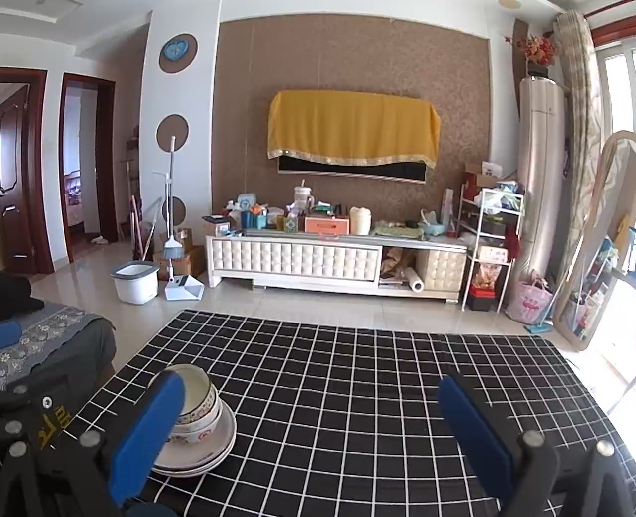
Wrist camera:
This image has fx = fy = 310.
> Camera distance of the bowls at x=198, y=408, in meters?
0.35
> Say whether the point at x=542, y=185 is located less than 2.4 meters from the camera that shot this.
Yes
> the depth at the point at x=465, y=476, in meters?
0.35
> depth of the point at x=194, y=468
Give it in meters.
0.32
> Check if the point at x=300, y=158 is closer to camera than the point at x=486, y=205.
No
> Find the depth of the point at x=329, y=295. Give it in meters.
2.03
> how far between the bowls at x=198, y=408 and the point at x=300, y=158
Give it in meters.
1.92
